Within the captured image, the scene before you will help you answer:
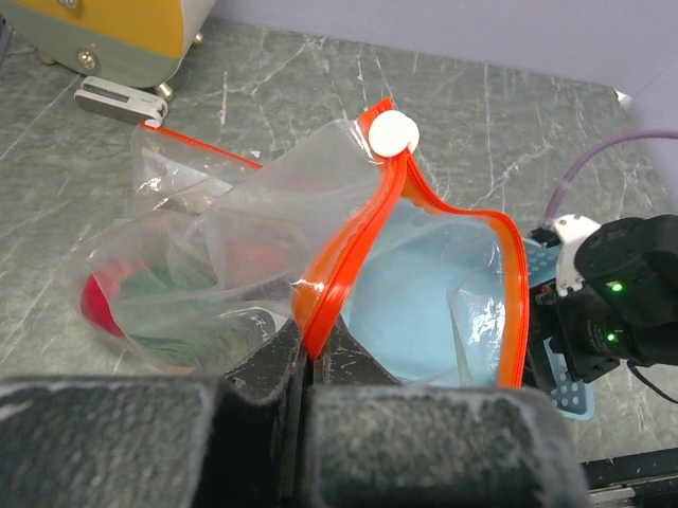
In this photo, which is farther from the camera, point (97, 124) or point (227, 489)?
point (97, 124)

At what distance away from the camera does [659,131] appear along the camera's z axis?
849 millimetres

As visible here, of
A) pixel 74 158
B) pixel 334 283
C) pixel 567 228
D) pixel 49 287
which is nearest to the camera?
pixel 334 283

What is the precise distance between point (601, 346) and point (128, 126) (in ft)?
1.931

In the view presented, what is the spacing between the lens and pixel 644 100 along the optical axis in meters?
0.892

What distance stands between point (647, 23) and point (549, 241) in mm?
660

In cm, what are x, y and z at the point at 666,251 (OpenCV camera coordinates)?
(20.9, -0.3, 26.1)

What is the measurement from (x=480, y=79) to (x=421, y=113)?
0.184 m

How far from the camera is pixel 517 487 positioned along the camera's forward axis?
0.095 ft

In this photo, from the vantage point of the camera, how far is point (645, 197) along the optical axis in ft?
2.509

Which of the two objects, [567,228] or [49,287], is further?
[49,287]

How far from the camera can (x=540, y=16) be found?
72.7cm

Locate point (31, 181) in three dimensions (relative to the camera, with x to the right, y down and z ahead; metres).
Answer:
(-0.354, -0.087, 0.474)

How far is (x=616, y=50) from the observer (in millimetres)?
808

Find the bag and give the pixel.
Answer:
(264,212)

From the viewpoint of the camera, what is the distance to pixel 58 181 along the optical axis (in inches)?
18.96

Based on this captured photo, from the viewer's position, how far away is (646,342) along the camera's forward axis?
1.024 ft

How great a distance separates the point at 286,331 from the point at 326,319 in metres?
0.018
